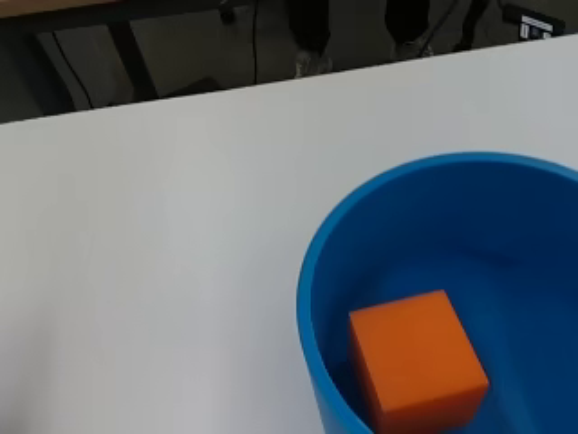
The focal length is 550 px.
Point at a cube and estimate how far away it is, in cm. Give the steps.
Location: (418, 358)
Edges: (362, 381), (472, 351)
Size in the image = √((472 - 362)² + (381 - 351)²) = 114 px
Real size ≈ 5.5 cm
Depth = focal length · real size / size in the image = 550 · 5.5 / 114 = 26.5 cm
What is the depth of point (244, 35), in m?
2.220
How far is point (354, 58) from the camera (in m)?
1.977
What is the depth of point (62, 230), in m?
0.428
